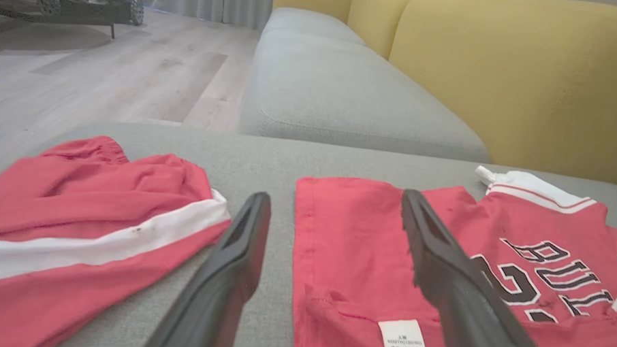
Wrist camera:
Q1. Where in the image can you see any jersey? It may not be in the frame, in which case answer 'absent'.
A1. (510, 281)

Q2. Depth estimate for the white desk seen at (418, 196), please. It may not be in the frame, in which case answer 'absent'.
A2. absent

